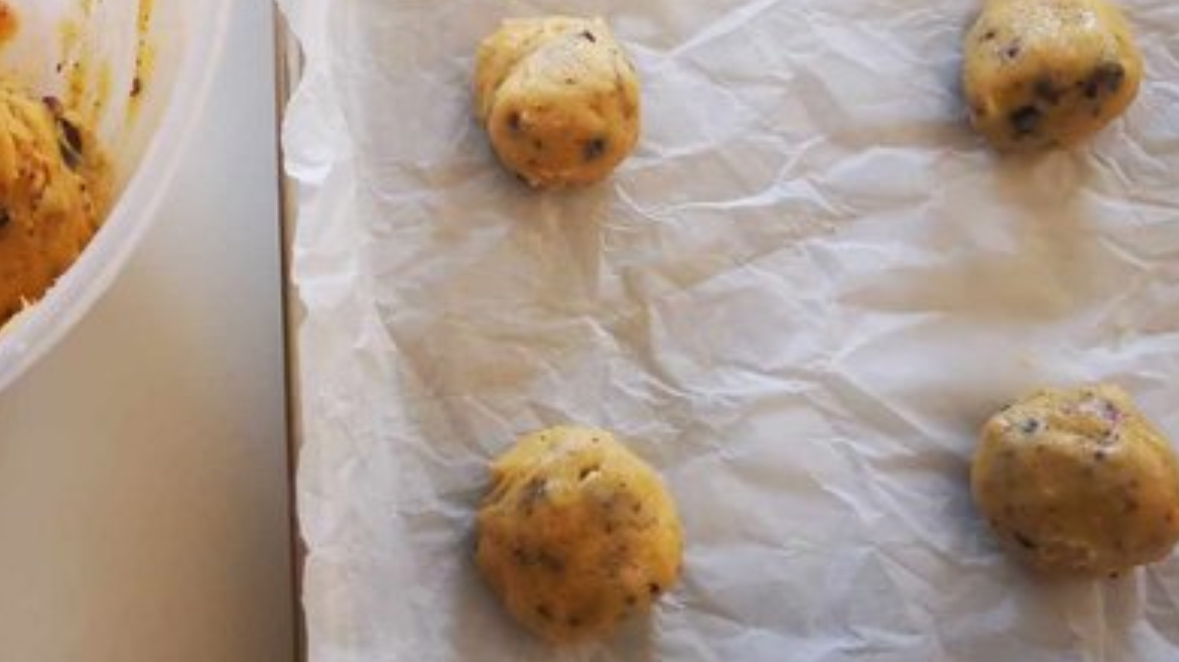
**Question:** Wider than 0.03 m? I mean the cookie dough ball @ (575,533).
A: No
B: Yes
**Answer:** B: Yes

**Question:** From this vantage point, how far off is the cookie dough ball @ (575,533)?
A: 0.626 m
B: 0.380 m
C: 1.032 m
D: 0.231 m
**Answer:** A: 0.626 m

